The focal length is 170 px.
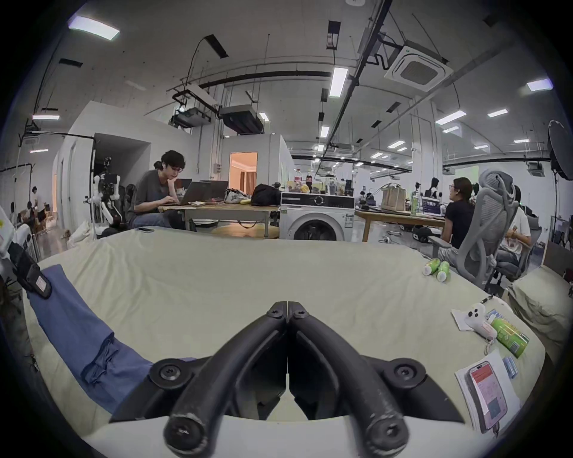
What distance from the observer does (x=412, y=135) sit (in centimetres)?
472.4

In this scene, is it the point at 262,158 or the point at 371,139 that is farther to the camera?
the point at 371,139

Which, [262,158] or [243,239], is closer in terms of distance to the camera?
[243,239]

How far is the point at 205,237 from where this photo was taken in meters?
0.948

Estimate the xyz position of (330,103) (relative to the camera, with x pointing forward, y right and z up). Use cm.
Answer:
(587.9, 191.9, 545.0)

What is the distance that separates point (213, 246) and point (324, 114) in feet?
26.811

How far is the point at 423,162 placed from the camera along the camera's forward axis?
4459 millimetres

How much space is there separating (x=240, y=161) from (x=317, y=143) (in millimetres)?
3761

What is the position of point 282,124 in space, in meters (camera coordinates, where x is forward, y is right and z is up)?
(7.071, -0.203, 4.944)

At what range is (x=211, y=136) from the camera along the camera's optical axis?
5.248 m

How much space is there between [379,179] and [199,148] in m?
7.729

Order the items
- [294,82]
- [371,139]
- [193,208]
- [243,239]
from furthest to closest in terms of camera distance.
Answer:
[371,139] > [294,82] > [193,208] > [243,239]

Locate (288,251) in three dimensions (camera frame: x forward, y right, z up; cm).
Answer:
(78.9, 1.1, -10.6)

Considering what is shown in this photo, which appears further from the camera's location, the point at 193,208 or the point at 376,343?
the point at 193,208

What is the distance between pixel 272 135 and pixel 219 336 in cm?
667.9

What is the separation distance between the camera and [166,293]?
1.187 feet

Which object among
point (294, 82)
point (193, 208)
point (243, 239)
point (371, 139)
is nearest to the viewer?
point (243, 239)

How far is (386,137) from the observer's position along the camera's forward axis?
21.087ft

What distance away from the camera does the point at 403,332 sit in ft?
0.863

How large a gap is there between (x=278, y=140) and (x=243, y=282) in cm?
638.2

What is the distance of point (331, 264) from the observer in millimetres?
649

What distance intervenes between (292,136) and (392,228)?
5.991 meters

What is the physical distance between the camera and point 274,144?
5.842 meters
